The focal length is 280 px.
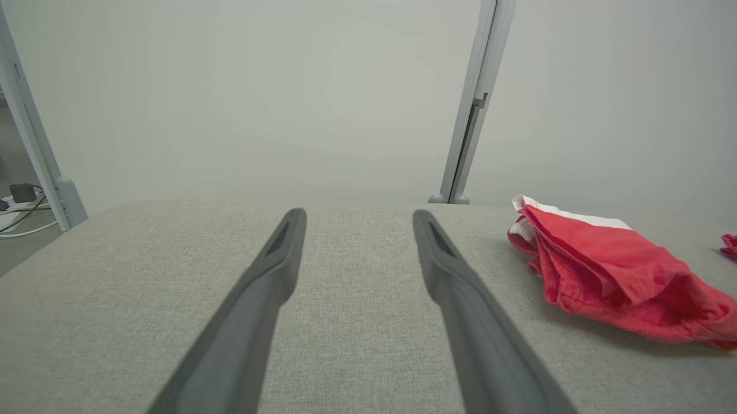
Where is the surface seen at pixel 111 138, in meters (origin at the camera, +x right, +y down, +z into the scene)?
(-0.613, -0.144, 0.649)

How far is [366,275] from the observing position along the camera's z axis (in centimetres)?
27.2

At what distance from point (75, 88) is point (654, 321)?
101.6 cm

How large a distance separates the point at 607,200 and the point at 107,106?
4.257 feet

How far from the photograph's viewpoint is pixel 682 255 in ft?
1.11

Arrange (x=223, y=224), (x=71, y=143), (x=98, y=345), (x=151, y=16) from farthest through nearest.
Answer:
(x=71, y=143)
(x=151, y=16)
(x=223, y=224)
(x=98, y=345)

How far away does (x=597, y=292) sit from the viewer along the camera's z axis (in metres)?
0.22

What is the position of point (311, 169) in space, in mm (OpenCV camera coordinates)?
(-142, -71, 703)

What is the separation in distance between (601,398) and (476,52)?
617 millimetres

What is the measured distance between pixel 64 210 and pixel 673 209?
1.75 m

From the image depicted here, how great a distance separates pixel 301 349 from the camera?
8.01 inches

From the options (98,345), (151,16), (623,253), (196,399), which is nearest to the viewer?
(196,399)

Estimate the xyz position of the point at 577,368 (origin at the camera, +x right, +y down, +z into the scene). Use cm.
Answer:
(15.4, 12.6, 20.0)

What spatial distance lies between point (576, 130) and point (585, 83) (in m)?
0.11

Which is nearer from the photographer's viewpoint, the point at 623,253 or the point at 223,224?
the point at 623,253

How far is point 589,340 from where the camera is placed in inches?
8.72

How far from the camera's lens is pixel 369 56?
59.2 cm

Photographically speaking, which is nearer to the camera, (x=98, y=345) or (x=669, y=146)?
(x=98, y=345)

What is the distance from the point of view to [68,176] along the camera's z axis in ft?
2.26

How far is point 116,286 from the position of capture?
245 millimetres

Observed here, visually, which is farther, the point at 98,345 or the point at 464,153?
the point at 464,153

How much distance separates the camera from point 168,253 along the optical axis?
0.29 metres

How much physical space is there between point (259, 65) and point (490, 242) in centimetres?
56.6
